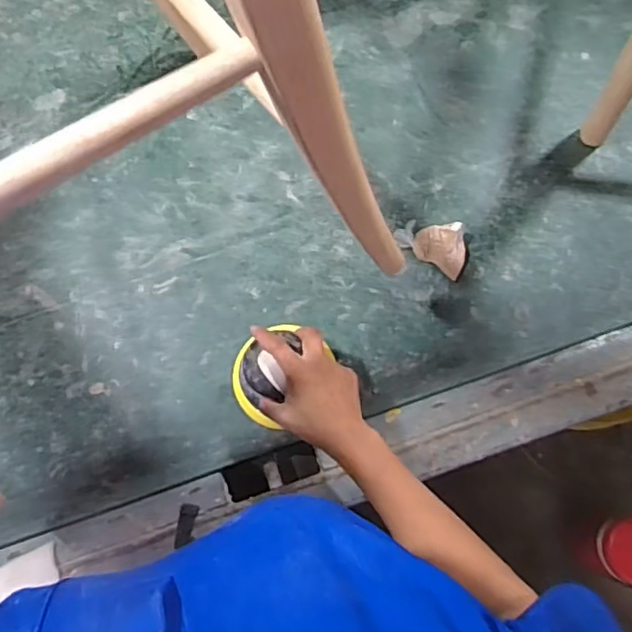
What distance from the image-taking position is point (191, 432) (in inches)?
27.41

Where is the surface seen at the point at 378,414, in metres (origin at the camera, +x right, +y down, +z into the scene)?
(0.073, 0.114, 0.706)

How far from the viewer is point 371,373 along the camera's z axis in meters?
0.714

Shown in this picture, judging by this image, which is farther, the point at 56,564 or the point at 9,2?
the point at 9,2

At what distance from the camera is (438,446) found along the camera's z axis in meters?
0.690

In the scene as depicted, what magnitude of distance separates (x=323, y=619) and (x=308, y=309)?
1.582ft

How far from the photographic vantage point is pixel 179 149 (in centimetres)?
78.9

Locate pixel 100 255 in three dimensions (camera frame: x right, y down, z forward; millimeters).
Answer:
(-268, -75, 757)

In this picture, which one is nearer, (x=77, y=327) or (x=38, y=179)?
(x=38, y=179)

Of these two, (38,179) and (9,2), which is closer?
(38,179)

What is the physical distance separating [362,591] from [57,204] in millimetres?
664

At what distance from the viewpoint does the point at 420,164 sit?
0.769m

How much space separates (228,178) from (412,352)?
31.8cm

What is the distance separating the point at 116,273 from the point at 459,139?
463 mm

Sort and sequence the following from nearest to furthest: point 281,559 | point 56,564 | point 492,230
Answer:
point 281,559 < point 56,564 < point 492,230

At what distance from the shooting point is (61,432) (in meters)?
0.703

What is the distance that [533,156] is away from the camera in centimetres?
77.5

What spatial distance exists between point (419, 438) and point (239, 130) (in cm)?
44.4

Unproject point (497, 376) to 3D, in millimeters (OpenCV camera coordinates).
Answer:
(209, 69, 700)

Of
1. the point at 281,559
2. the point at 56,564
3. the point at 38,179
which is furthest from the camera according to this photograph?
the point at 56,564

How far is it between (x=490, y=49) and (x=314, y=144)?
1.681ft

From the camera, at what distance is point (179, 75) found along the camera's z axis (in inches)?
13.59

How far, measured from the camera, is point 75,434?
702 mm
